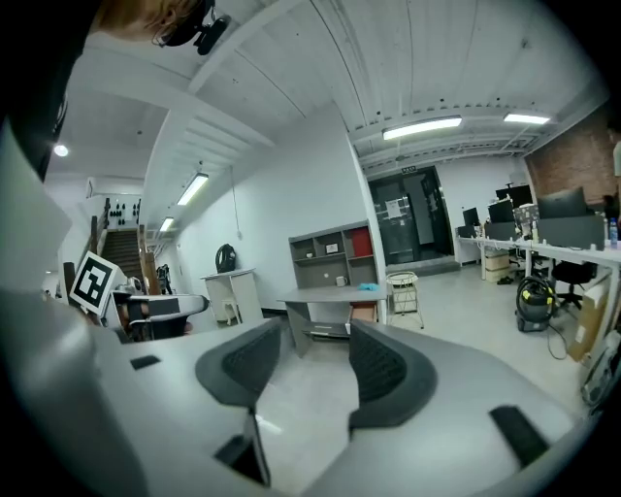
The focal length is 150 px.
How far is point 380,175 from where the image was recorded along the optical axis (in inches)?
139.47

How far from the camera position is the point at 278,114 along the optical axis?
1.523 metres

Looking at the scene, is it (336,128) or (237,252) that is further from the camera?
(237,252)

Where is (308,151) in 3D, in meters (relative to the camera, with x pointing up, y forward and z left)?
(1.182, 1.634, 0.085)

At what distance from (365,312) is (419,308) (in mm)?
1295

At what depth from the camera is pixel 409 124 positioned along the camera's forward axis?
1369 mm

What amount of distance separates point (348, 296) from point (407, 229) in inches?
134.48

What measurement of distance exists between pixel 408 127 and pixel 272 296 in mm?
3017

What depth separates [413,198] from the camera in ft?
11.946

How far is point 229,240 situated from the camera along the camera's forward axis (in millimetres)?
2436

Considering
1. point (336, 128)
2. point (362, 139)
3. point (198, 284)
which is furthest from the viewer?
point (198, 284)

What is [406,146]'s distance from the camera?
7.273 ft

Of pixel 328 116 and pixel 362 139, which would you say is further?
pixel 362 139

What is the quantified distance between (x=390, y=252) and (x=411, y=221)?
1034mm

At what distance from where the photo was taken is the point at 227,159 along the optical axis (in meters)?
2.185

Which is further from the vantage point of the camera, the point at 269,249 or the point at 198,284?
the point at 198,284

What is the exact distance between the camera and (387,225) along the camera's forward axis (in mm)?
3794

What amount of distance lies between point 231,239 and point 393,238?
3.888 meters

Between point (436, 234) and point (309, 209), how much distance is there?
3.973 meters

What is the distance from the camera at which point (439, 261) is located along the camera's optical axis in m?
3.140

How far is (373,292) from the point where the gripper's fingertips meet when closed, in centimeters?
115.6

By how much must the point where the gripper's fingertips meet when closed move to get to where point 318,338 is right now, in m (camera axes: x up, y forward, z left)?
(-1.143, 1.637, -0.057)

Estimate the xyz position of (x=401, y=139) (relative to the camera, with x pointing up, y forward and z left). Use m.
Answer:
(2.009, 2.133, -1.606)

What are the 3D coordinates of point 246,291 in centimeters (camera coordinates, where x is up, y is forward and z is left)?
(-58.7, 178.6, 89.4)

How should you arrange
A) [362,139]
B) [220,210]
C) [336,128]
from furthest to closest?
[220,210] → [362,139] → [336,128]

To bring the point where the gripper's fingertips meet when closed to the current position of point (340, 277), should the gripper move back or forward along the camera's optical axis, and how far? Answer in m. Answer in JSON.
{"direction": "forward", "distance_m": 1.391}

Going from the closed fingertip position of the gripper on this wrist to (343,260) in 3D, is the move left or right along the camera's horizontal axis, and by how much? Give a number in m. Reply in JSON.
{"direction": "right", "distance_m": 0.307}
